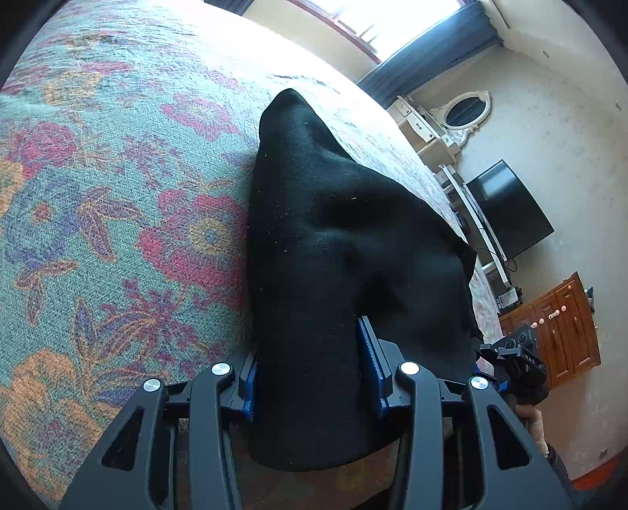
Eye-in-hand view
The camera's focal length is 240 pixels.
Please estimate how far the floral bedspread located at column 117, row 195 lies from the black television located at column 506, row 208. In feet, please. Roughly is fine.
The segment joining the floral bedspread located at column 117, row 195 and the black television located at column 506, row 208 has a length of 7 feet.
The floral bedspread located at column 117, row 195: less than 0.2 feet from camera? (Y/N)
N
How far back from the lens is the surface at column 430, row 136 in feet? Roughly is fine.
The camera depth at the surface at column 430, row 136 is 7 feet.
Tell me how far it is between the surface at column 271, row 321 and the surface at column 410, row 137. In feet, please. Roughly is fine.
Taking depth into account, the surface at column 271, row 321 and the surface at column 410, row 137 are 9 feet apart.
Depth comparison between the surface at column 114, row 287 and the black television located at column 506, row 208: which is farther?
Comparing how far the surface at column 114, row 287 and the black television located at column 506, row 208 are from the camera, the farther is the black television located at column 506, row 208.
